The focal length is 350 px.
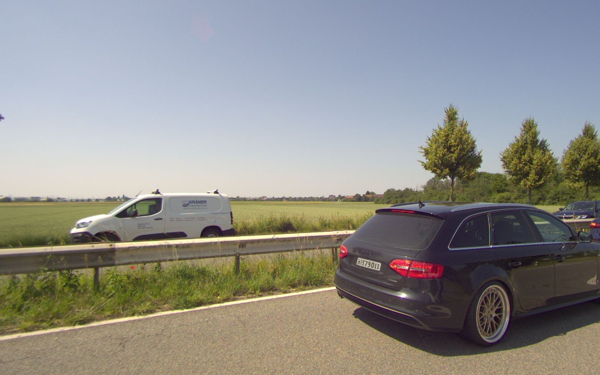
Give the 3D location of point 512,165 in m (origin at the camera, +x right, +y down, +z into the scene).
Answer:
(21.89, -2.22, 35.35)

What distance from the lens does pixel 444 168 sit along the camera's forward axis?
28918 millimetres

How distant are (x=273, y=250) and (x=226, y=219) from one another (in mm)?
5913

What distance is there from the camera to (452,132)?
28363 millimetres

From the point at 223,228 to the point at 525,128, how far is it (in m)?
35.7

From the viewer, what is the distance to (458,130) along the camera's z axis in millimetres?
28416

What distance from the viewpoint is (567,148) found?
41355 millimetres

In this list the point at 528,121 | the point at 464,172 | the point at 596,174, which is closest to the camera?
the point at 464,172

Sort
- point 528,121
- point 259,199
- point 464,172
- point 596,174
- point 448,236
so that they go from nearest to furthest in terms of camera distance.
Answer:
point 448,236 → point 259,199 → point 464,172 → point 528,121 → point 596,174

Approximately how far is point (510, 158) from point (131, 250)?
38441mm

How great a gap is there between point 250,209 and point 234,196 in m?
0.72

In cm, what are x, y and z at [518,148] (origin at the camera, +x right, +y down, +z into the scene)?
(2288, -396, 3591)

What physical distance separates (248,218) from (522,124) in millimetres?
35154

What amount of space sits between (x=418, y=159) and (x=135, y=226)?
1044 inches

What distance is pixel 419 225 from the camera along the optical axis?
3.77 metres

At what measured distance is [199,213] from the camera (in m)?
11.6

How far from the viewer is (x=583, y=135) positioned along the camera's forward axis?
4098cm

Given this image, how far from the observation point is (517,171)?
35034mm

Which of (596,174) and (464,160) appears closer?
(464,160)

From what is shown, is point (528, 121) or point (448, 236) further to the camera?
point (528, 121)

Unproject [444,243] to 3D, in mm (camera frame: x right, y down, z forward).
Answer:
(1414, 525, 3383)

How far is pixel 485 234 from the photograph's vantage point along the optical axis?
3782 mm

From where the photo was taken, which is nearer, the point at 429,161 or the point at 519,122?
the point at 429,161
